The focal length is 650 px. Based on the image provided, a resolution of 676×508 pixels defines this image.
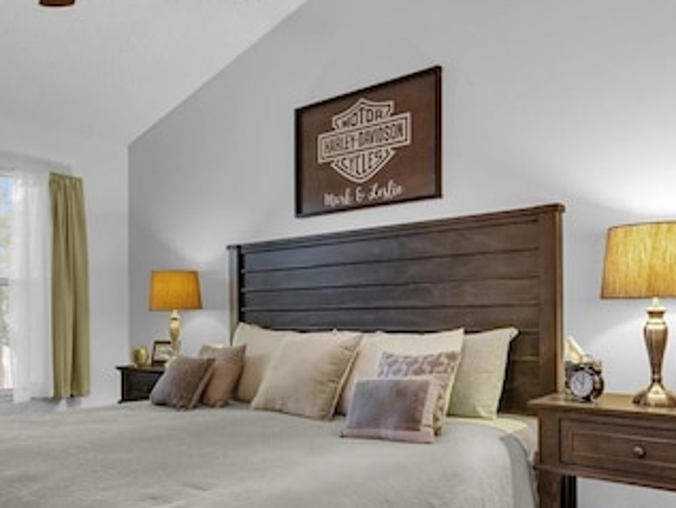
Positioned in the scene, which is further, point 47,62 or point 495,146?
point 47,62

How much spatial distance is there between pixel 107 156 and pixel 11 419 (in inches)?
115

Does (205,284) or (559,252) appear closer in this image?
(559,252)

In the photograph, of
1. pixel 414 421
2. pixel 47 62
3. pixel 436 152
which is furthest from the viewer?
pixel 47 62

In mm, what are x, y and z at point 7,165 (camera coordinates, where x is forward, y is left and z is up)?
(4467, 2312, 609)

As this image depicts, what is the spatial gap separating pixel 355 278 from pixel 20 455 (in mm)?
2100

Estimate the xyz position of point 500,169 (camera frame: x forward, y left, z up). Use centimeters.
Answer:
(324, -76, 39)

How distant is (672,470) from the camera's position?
222 cm

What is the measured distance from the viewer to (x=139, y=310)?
5013 mm

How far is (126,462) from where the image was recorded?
183 centimetres

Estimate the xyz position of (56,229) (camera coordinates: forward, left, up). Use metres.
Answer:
(4.61, 2.04, 0.17)

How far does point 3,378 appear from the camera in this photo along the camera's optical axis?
14.5 ft

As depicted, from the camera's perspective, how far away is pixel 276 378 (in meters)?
2.99

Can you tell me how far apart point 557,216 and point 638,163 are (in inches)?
14.6

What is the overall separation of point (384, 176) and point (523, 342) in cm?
118

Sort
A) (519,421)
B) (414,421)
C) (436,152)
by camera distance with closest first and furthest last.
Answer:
(414,421) → (519,421) → (436,152)

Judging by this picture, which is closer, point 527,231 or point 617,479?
point 617,479

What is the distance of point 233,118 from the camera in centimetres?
444

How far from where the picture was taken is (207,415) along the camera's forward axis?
2.83 metres

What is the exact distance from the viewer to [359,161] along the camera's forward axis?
3727 millimetres

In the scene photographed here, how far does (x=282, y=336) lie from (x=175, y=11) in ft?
6.57

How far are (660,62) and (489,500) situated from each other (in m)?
1.90

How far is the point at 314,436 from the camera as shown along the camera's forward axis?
2.35 m
